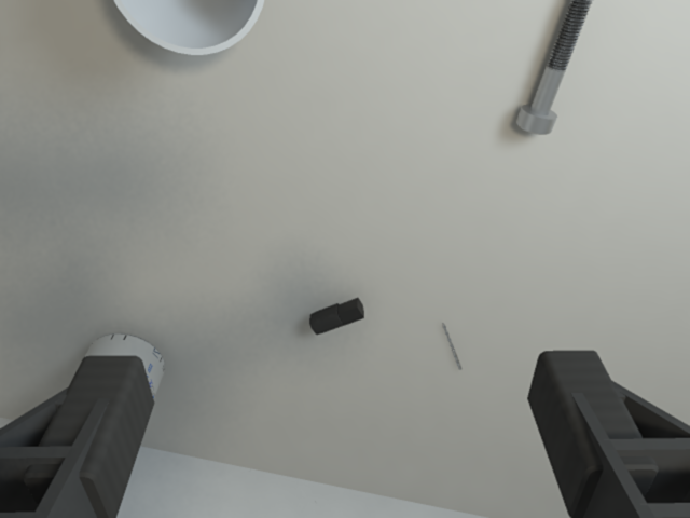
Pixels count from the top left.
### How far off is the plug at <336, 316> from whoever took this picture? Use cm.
45.1 centimeters

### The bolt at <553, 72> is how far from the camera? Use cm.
33.7 centimeters

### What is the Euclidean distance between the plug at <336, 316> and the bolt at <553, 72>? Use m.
0.233 meters

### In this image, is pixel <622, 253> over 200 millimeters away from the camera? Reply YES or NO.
YES

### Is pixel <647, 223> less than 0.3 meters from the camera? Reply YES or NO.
NO

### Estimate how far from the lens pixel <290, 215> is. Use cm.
41.7 centimeters

